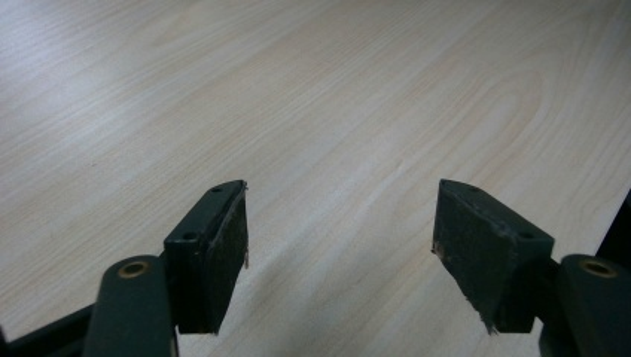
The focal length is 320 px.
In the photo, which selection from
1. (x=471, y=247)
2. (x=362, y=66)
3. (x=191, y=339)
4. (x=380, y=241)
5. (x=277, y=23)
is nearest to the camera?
(x=471, y=247)

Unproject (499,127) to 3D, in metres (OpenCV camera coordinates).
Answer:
(0.093, -0.026, 0.164)

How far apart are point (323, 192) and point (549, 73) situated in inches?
6.01

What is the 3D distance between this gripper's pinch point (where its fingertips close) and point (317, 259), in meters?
0.030

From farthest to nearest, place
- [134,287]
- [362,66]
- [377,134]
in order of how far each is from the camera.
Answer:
[362,66] → [377,134] → [134,287]

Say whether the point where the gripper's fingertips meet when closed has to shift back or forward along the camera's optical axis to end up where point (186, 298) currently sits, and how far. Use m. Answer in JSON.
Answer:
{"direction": "back", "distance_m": 0.046}

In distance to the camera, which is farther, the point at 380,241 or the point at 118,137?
the point at 118,137

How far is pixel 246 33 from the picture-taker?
206 millimetres

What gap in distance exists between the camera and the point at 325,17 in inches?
8.46

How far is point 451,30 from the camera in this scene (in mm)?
206

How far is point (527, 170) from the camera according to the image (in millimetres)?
150

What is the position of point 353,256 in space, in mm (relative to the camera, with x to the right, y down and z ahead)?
(15, 31, 129)

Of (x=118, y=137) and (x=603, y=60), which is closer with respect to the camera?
(x=118, y=137)

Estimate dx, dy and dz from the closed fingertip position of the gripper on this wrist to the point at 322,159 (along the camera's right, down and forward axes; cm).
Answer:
(-0.7, -1.6, 4.0)

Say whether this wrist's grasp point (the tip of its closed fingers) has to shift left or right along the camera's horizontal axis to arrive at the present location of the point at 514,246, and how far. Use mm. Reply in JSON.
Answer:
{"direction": "right", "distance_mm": 31}

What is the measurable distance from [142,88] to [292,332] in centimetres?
15.3

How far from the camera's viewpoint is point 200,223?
0.072 m

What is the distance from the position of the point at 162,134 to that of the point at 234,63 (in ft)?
0.202

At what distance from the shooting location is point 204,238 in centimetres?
6.8

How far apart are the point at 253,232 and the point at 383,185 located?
0.199 ft

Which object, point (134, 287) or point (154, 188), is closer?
point (134, 287)

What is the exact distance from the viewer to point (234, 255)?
0.088 metres

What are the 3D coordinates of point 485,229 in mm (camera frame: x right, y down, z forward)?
(40, 12, 75)

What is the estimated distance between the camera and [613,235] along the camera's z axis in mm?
133

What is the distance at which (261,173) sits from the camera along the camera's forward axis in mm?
150

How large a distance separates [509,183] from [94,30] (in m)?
0.261

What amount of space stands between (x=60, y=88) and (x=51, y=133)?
34 mm
